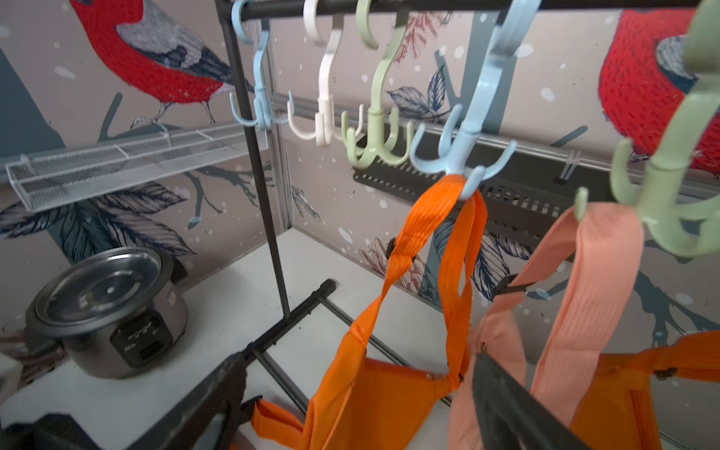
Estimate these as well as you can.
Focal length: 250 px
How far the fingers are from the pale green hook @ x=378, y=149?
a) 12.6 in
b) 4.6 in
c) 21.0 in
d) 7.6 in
d
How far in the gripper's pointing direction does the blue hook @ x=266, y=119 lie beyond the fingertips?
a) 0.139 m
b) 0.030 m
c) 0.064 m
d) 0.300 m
d
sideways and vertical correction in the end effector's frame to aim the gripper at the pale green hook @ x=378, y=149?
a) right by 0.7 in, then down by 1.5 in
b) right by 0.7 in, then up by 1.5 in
b
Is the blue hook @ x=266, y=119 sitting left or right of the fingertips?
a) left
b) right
a
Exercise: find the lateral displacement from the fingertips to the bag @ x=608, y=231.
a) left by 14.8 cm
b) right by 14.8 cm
b
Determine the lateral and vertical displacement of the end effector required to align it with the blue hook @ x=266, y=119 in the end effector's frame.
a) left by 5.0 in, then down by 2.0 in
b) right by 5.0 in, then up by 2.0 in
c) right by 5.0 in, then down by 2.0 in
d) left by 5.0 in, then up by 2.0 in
d
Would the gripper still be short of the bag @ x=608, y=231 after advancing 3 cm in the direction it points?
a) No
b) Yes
b
